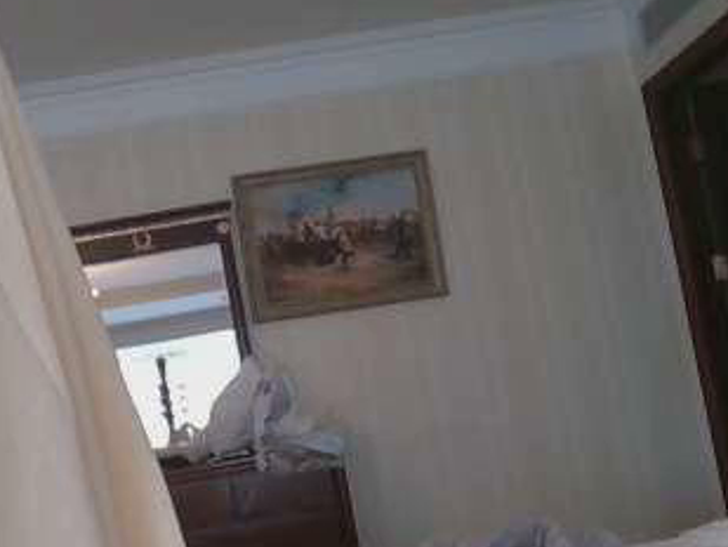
* **estimated depth of the surface at 333,163 (meters):** 3.84
* **camera range to the surface at 326,50 (meters):** 3.92
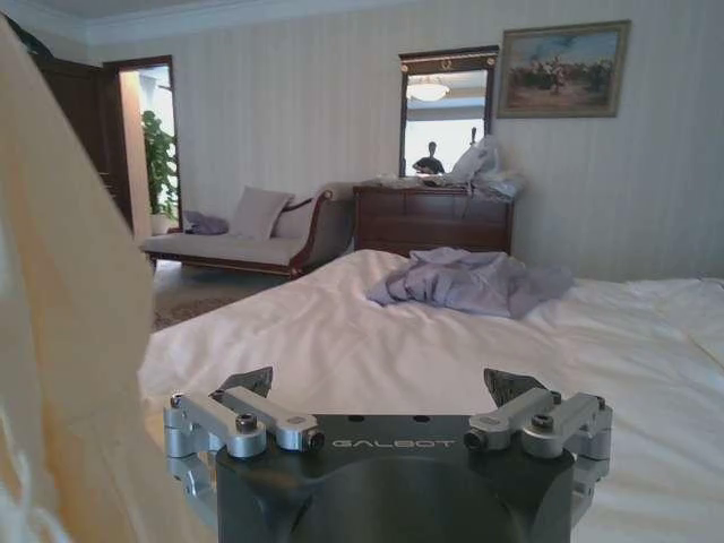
* **estimated depth of the surface at 178,251 (meters):** 3.73
* **camera range to the surface at 610,163 (meters):** 3.07
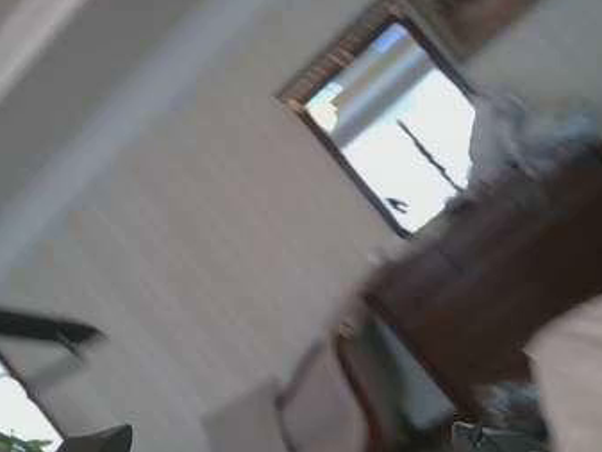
* **estimated depth of the surface at 133,54 (meters):** 3.44
* **camera range to the surface at 568,149 (meters):** 2.86
